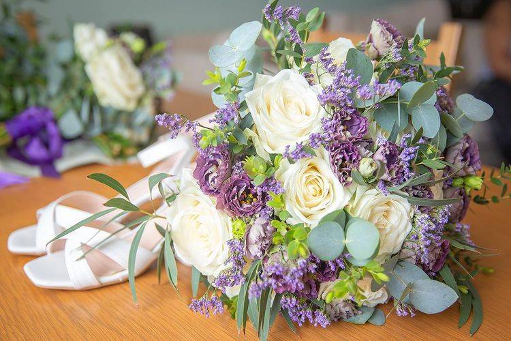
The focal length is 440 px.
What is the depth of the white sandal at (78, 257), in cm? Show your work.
Edges: (23, 270), (162, 241)
True size ≈ 20.4 cm
Size in the image = √((162 - 23)² + (270 - 241)²) = 142 px
Depth = focal length · true size / size in the image = 440 · 20.4 / 142 = 63.2 cm
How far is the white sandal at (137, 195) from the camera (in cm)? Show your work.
Edges: (14, 254), (194, 150)
True size ≈ 35.4 cm
Size in the image = √((194 - 14)² + (254 - 150)²) = 208 px
Depth = focal length · true size / size in the image = 440 · 35.4 / 208 = 74.9 cm
